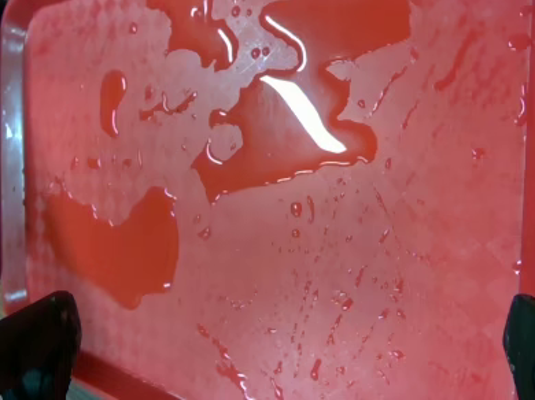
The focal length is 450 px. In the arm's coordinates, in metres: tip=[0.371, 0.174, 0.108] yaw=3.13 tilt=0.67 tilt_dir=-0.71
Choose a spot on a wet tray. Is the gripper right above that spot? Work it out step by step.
Wet tray: at (406, 182)
Where the gripper would land: (430, 230)
Offset right in the picture ≈ -0.011 m
Offset up in the picture ≈ 0.020 m
Picture right, in the arm's axes = (cos(yaw), sin(yaw)) = (cos(3.13), sin(3.13)) = (-1.000, 0.012)
Picture up, in the arm's axes = (-sin(yaw), cos(yaw)) = (-0.012, -1.000)
Move = offset right · picture right + offset up · picture up = -0.011 · (-1.000, 0.012) + 0.020 · (-0.012, -1.000) = (0.011, -0.020) m
Goal = tip + move = (0.371, 0.174) + (0.011, -0.020) = (0.382, 0.154) m
Length of the move = √(0.011² + (-0.020)²) = 0.023 m
Lined up (within 0.02 m)? 0.023 ≥ 0.02, so no
